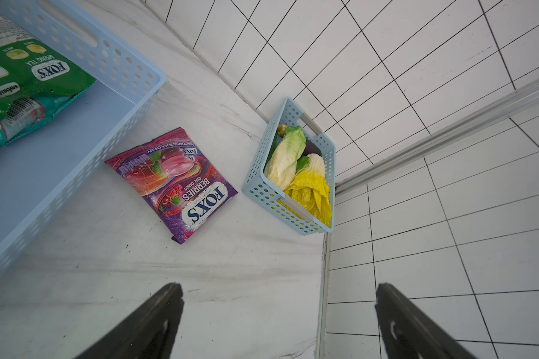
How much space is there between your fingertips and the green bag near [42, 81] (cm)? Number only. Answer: 36.4
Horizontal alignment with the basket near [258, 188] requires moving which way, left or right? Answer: left
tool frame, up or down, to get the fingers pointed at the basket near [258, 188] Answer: down
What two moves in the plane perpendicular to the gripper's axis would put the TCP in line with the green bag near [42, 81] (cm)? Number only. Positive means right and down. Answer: (-29.1, -7.9)
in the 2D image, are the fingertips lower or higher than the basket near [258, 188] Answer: lower
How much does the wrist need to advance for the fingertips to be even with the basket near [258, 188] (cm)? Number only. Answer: 28.4
